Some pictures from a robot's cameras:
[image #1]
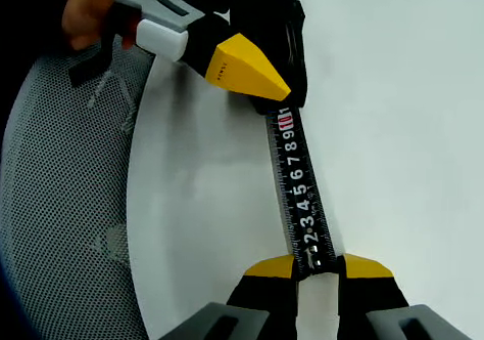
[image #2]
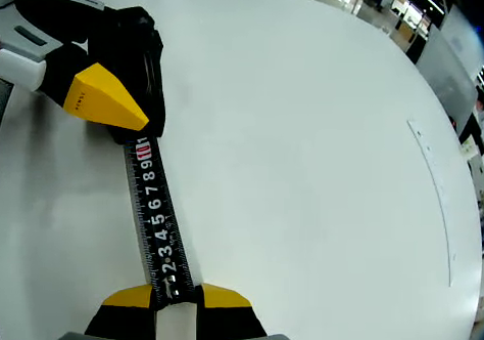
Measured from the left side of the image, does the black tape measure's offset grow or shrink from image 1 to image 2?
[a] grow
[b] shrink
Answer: b
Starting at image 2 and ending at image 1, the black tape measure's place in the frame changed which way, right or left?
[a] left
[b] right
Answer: b
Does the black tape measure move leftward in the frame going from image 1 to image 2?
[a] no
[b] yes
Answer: b
